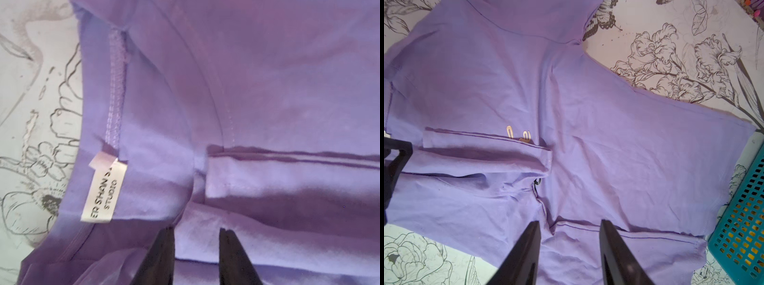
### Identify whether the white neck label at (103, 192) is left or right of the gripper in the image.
left

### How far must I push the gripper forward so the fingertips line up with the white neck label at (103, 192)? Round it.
0.04 m

